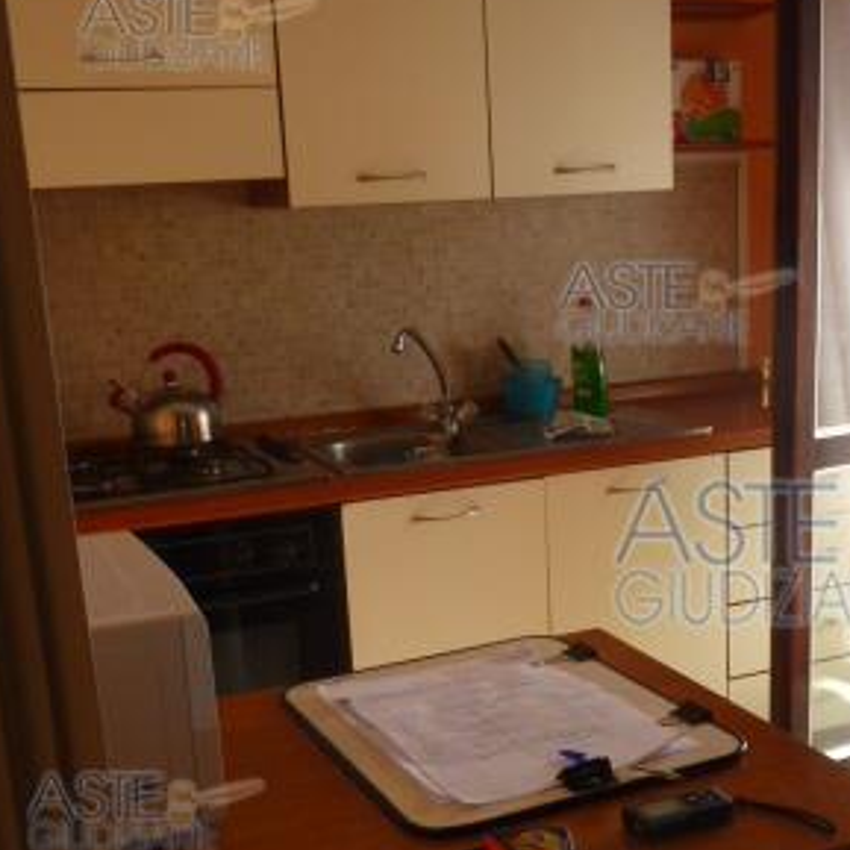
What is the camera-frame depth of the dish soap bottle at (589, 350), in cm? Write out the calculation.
Edge pixels: (582, 293), (594, 420)
True span across the line of sight ≈ 30.9 cm
Span in the image = sqrt((594 - 582)^2 + (420 - 293)^2) = 128 px
Focal length ≈ 1360 px
Depth = focal length * true span / span in the image = 1360 * 30.9 / 128 = 328.3 cm
